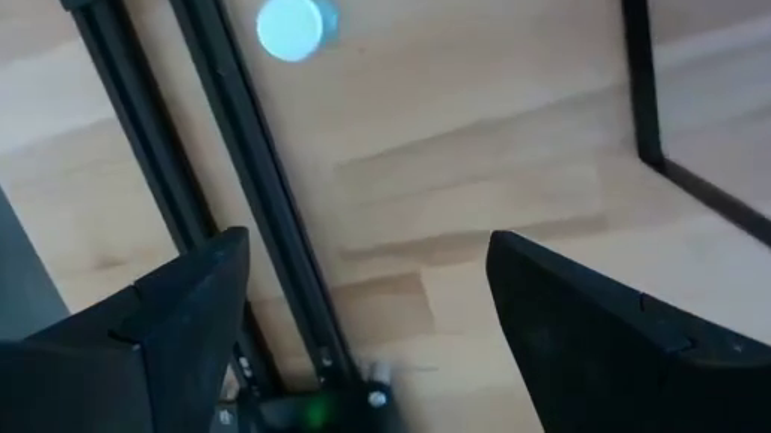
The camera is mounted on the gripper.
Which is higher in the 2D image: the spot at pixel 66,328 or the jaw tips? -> the jaw tips
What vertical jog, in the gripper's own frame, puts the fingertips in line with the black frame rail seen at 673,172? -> 3.0 centimetres down
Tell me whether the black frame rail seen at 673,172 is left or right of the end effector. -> right
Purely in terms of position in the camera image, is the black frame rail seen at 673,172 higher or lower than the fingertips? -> higher
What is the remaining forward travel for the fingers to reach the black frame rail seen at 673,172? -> approx. 13.4 centimetres
